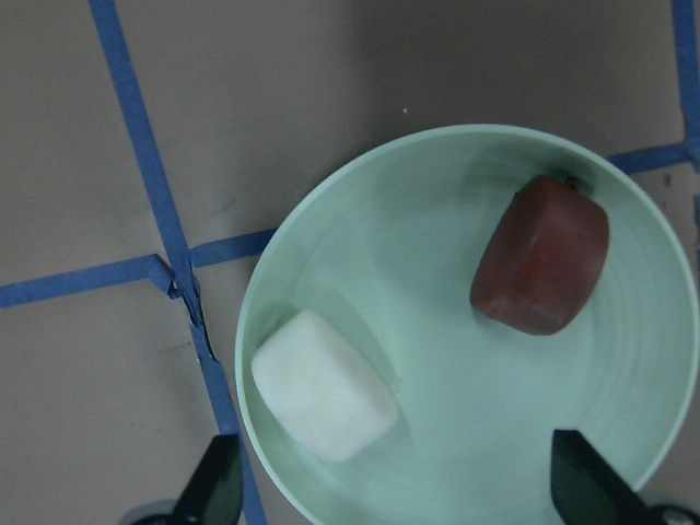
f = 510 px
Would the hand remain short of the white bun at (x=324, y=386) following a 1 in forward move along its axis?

yes

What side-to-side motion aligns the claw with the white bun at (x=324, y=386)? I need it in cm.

Just about 2.4 cm left.

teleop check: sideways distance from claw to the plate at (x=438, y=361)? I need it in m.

It comes to 0.026 m right.

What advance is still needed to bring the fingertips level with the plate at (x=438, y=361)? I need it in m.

0.068 m from the fingertips.

